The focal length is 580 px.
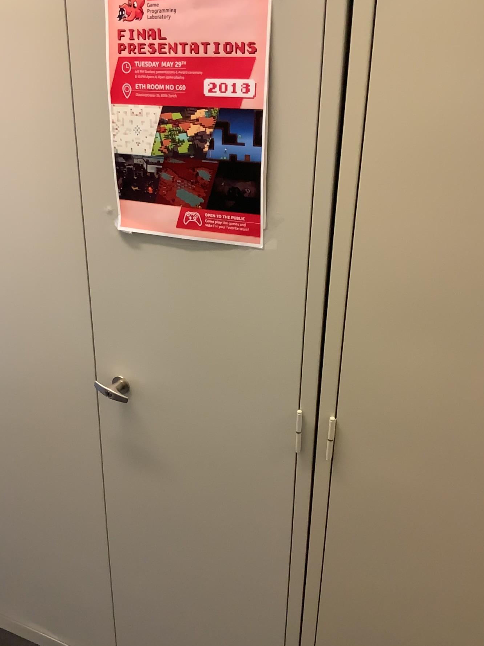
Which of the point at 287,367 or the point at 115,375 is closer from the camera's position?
the point at 287,367

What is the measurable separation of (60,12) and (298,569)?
117 cm

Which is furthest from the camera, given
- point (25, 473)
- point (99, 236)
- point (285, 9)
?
point (25, 473)

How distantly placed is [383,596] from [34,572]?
100 cm

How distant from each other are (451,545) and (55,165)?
1.03 m

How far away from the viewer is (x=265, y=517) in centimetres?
123

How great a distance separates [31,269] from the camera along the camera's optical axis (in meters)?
1.25

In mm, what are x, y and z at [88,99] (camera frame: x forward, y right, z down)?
(1047, -280, -407)

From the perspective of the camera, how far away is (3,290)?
51.6 inches

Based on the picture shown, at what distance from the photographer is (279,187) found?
0.96 meters

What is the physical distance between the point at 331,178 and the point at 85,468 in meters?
0.91

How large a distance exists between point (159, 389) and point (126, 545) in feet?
1.53

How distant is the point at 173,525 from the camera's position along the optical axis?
135cm

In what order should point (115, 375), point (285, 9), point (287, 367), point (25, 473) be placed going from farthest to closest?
point (25, 473) → point (115, 375) → point (287, 367) → point (285, 9)

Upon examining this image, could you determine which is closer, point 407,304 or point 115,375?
point 407,304

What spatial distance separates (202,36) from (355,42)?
247 millimetres

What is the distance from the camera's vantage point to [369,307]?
0.97 metres

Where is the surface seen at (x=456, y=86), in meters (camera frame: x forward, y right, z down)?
(0.81, 0.30, -0.33)

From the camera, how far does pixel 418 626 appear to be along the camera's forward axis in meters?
1.16

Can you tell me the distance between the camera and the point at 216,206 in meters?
1.01

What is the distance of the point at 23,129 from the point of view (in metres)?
1.13

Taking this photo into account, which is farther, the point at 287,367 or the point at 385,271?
the point at 287,367

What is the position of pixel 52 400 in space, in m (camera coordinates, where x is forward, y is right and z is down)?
(1.37, -0.44, 0.18)
